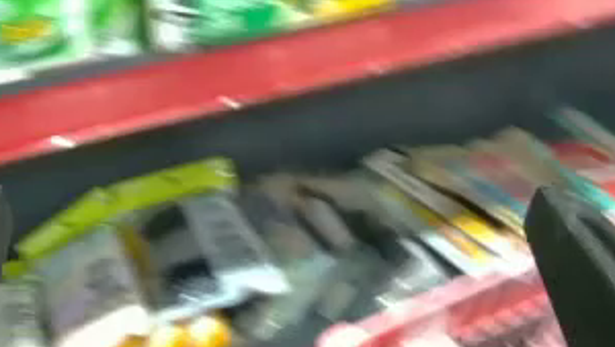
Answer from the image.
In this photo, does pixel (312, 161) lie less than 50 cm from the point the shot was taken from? no
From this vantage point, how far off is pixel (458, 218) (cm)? ~90.8 cm
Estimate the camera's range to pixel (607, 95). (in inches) ~45.1 in
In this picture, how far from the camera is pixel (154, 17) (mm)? ~453 mm
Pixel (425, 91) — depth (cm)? ~97.7 cm
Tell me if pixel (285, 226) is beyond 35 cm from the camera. yes
